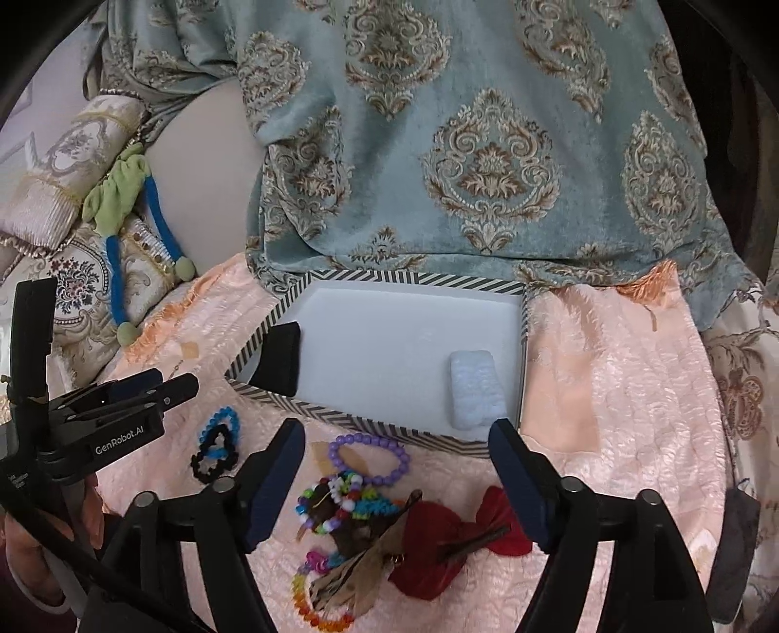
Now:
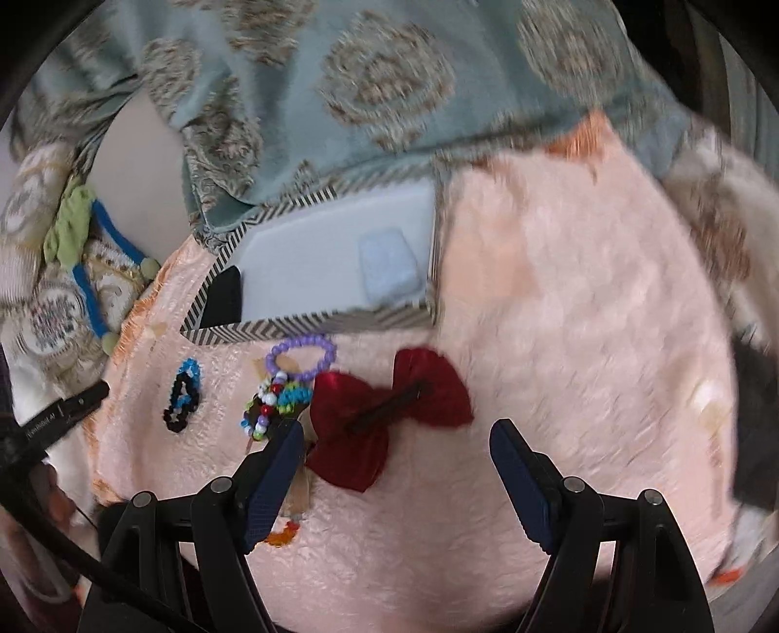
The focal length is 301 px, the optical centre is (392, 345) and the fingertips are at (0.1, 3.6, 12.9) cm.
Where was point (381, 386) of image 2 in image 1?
[467, 520]
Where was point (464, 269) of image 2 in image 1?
[540, 408]
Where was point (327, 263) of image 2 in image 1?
[403, 358]
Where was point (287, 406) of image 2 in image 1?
[363, 514]
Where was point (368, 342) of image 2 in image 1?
[444, 461]
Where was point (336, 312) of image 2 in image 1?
[427, 433]
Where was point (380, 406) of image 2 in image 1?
[469, 541]
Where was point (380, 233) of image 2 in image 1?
[471, 353]
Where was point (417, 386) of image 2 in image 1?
[501, 528]
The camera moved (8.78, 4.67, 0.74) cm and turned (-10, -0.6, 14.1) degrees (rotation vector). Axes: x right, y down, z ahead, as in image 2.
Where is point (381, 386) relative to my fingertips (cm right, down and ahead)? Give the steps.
Match in image 1: (467, 520)
Lens distortion: too large to triangulate
Depth by eye ≈ 22.7 cm
Right of the camera = (x − centre x) × depth ÷ focal length = (381 − 392) × 22.7 ÷ 301 = -0.8 cm
Down from the camera = (y − centre y) × depth ÷ focal length = (386 − 345) × 22.7 ÷ 301 = 3.1 cm
Offset = (right, down, depth) − fingertips = (-0.8, 3.1, 22.7) − (0.1, 3.6, 12.9) = (-0.9, -0.5, 9.8) cm
If I closed now, would that point be between the fingertips? no
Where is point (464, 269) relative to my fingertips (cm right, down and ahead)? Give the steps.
Match in image 1: (540, 408)
Lens distortion: too large to triangulate
Depth by eye ≈ 25.0 cm
Right of the camera ≈ 6.2 cm
Down from the camera ≈ -6.7 cm
Offset = (right, down, depth) − fingertips = (6.2, -6.7, 25.0) − (0.1, 3.6, 12.9) = (6.1, -10.3, 12.1) cm
If I closed now, would that point be between the fingertips? no
